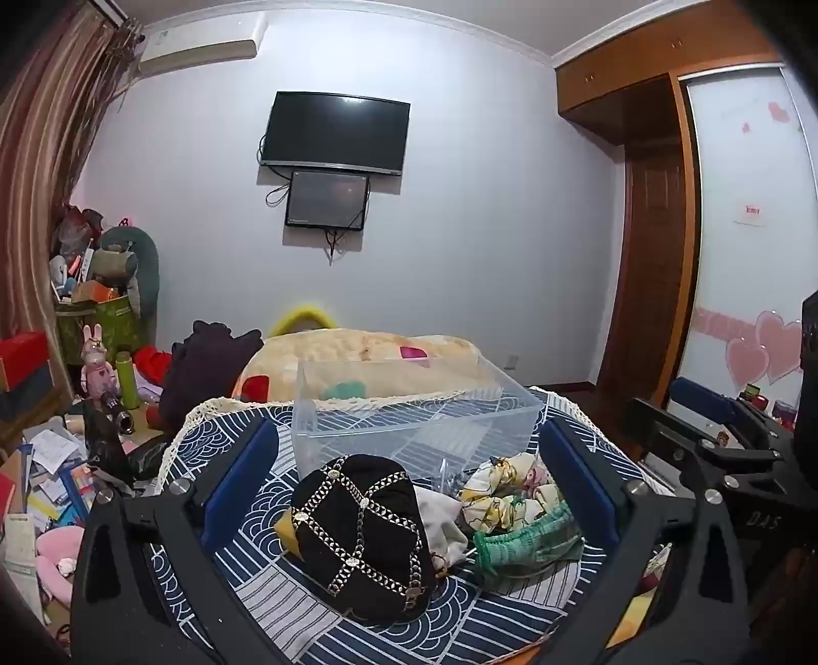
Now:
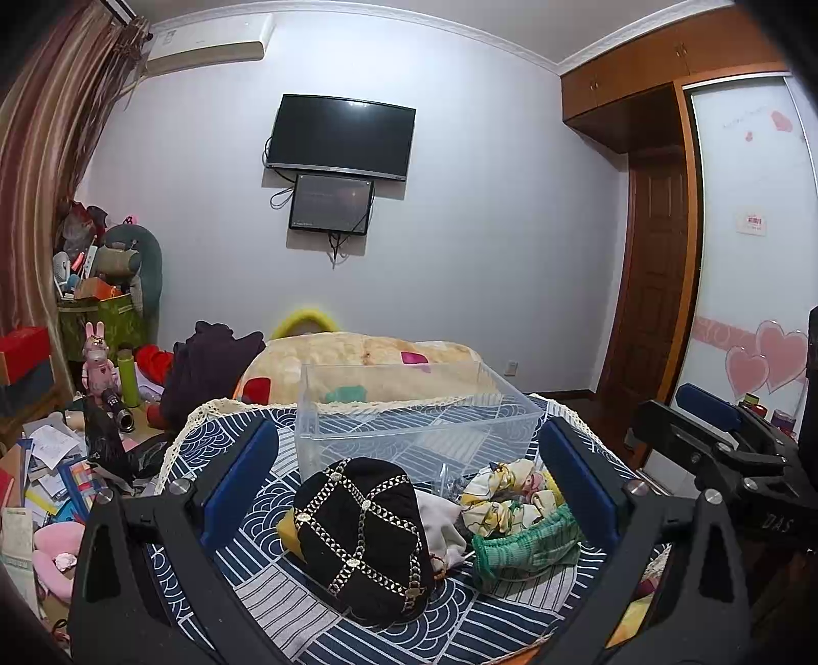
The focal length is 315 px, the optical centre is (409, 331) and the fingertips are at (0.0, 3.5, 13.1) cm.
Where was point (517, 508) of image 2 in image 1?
[519, 504]
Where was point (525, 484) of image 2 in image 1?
[527, 479]
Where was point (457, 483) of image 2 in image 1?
[458, 478]
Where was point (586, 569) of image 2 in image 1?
[590, 564]
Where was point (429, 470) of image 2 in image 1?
[428, 466]
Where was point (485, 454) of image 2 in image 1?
[486, 448]
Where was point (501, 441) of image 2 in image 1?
[502, 435]
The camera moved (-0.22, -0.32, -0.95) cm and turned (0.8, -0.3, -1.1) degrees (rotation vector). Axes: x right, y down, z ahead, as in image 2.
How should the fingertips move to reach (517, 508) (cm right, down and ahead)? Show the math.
Same point in image 1: (519, 504)
Lens distortion: too large to triangulate
Depth ≈ 21.9 cm
Right of the camera ≈ 8.8 cm
Down from the camera ≈ 14.6 cm
From the fingertips = (right, down, depth) − fingertips = (8.8, 14.6, 21.9) − (0.0, 3.5, 13.1) = (8.8, 11.1, 8.8) cm
Between the fingers? no
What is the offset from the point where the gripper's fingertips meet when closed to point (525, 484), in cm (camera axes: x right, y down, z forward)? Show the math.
Same point in image 1: (527, 479)
Lens distortion: too large to triangulate
Depth ≈ 23.6 cm
Right of the camera ≈ 10.0 cm
Down from the camera ≈ 13.3 cm
From the fingertips = (right, down, depth) − fingertips = (10.0, 13.3, 23.6) − (0.0, 3.5, 13.1) = (10.0, 9.8, 10.5) cm
Between the fingers? no
